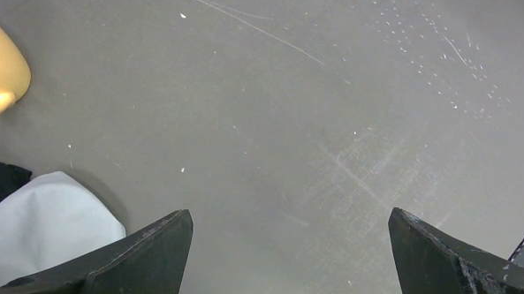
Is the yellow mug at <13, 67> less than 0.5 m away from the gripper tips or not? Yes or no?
yes
